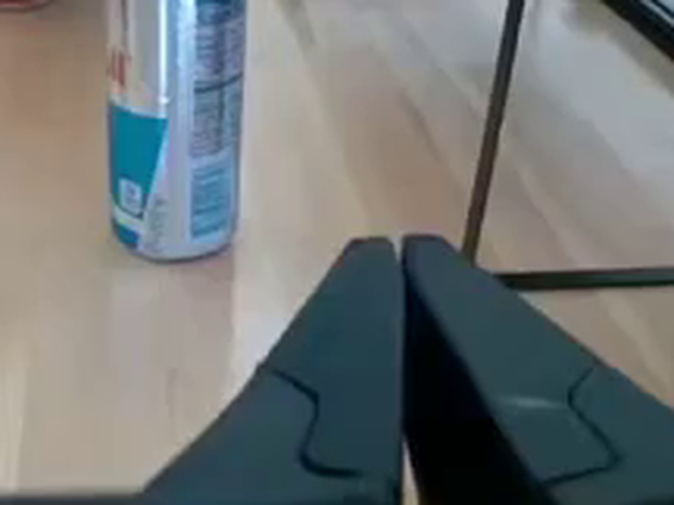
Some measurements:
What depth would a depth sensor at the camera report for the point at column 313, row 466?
roughly 64 millimetres
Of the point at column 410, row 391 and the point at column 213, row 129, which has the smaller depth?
the point at column 410, row 391
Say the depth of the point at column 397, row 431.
roughly 69 millimetres
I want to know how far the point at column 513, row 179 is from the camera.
roughly 491 millimetres
